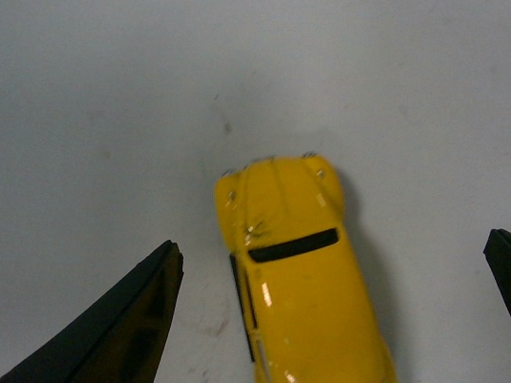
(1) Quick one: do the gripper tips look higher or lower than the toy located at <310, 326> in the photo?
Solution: higher
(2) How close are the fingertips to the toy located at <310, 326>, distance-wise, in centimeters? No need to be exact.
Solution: 3
